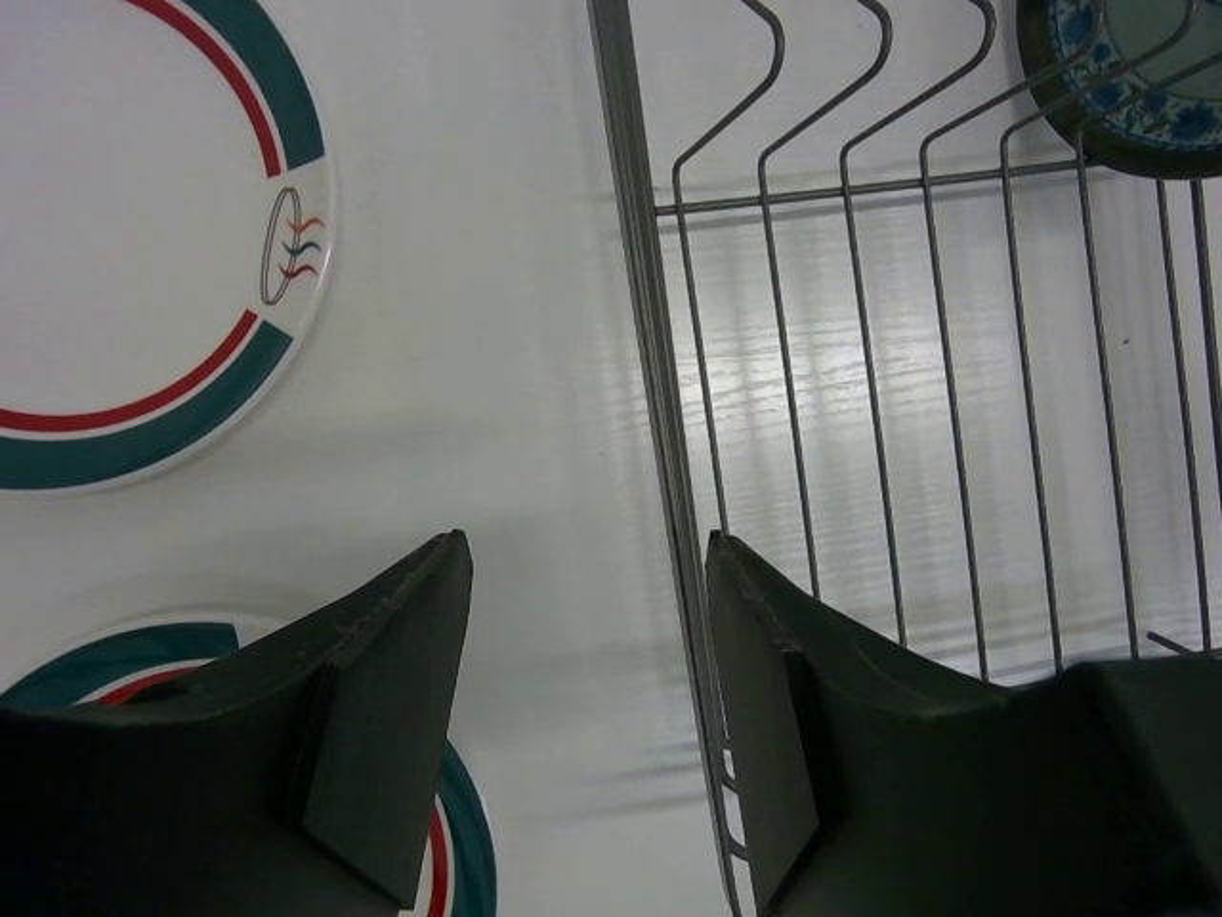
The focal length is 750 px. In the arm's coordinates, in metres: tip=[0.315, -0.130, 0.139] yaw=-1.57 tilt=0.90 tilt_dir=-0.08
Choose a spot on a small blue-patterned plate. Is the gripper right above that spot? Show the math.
Small blue-patterned plate: at (1165, 134)
Where the gripper would land: (563, 519)
Error right in the picture ≈ 0.213 m
Error up in the picture ≈ 0.137 m
Picture right, in the arm's axes = (cos(yaw), sin(yaw)) = (cos(-1.57), sin(-1.57)) = (0.001, -1.000)
Picture up, in the arm's axes = (-sin(yaw), cos(yaw)) = (1.000, 0.001)
Move = error right × picture right + error up × picture up = 0.213 × (0.001, -1.000) + 0.137 × (1.000, 0.001) = (0.137, -0.213) m
New position = tip + move = (0.315, -0.130) + (0.137, -0.213) = (0.452, -0.343) m
Distance to move = √(0.137² + (-0.213)²) = 0.253 m
Lined up (within 0.02 m)? 0.253 ≥ 0.02, so no
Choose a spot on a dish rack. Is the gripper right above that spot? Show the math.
Dish rack: at (978, 459)
Where the gripper would land: (563, 519)
Error right in the picture ≈ 0.166 m
Error up in the picture ≈ 0.022 m
Picture right, in the arm's axes = (cos(yaw), sin(yaw)) = (cos(-1.57), sin(-1.57)) = (0.001, -1.000)
Picture up, in the arm's axes = (-sin(yaw), cos(yaw)) = (1.000, 0.001)
Move = error right × picture right + error up × picture up = 0.166 × (0.001, -1.000) + 0.022 × (1.000, 0.001) = (0.022, -0.166) m
New position = tip + move = (0.315, -0.130) + (0.022, -0.166) = (0.337, -0.296) m
Distance to move = √(0.022² + (-0.166)²) = 0.167 m
Lined up (within 0.02 m)? 0.167 ≥ 0.02, so no
